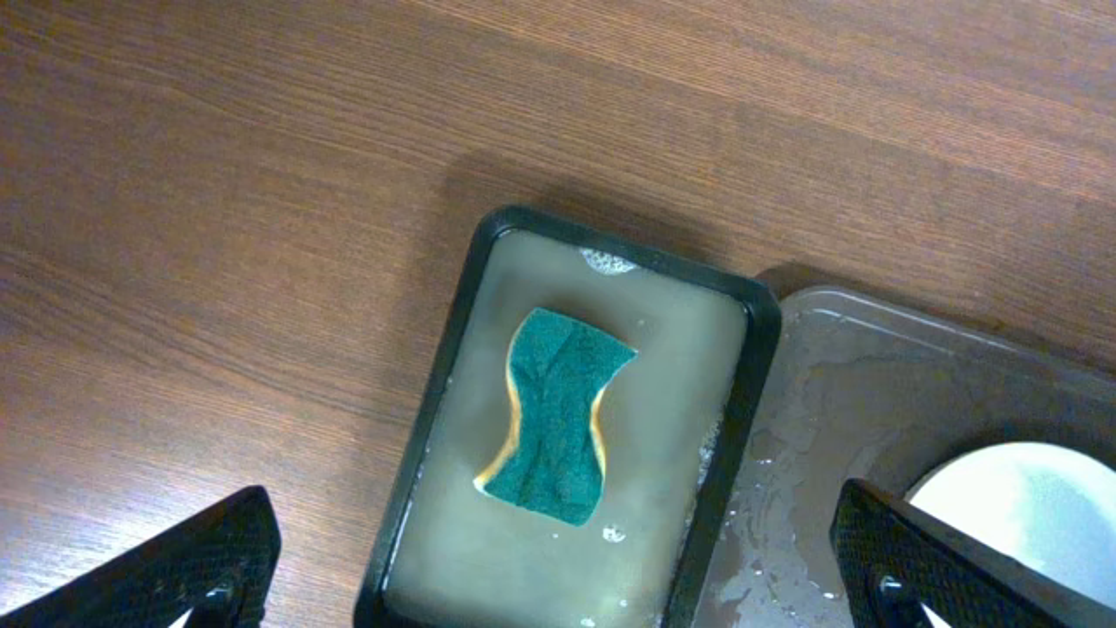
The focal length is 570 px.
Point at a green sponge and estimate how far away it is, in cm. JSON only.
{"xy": [544, 473], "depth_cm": 32.7}
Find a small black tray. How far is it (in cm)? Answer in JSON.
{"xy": [513, 218], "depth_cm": 36.1}
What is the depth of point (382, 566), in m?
0.347
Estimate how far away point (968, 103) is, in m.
0.389
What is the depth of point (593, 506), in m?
0.327
